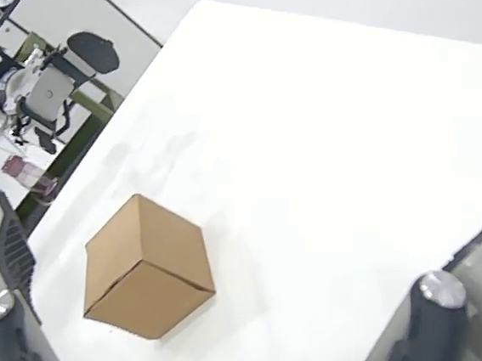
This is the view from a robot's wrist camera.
Input: Verify: width of the cardboard @ 147,267 > 200 millimetres?
Output: no
Input: camera to the cardboard @ 147,267 distance pls
Report lengths in mm.
Output: The cardboard @ 147,267 sits about 318 millimetres away.
